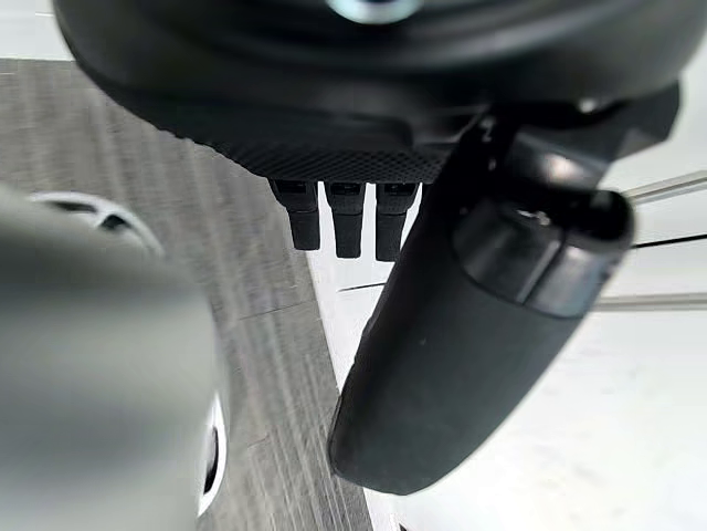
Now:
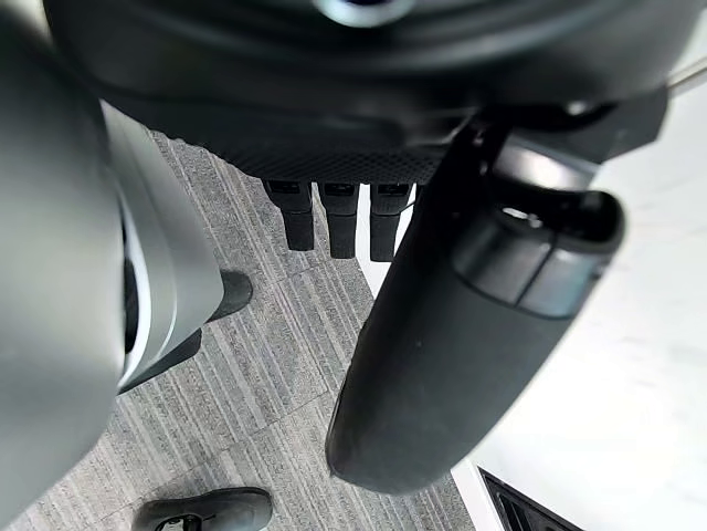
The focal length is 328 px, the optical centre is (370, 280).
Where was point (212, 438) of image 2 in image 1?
hidden
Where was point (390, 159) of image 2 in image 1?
on the gripper
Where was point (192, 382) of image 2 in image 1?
hidden
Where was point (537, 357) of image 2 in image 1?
on the gripper
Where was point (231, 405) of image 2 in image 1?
hidden
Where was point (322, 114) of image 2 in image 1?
on the gripper
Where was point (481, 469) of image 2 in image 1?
[402, 524]
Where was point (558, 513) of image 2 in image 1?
out of view
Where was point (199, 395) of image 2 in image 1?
hidden
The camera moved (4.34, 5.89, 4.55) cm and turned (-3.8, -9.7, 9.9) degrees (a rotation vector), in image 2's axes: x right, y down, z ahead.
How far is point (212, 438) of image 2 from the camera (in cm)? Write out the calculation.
Match in image 1: hidden, so can't triangulate
Estimated depth: about 50.9 cm
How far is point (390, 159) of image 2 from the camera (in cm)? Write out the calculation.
Match in image 1: it moves with the camera, so can't triangulate
Estimated depth: about 7.3 cm
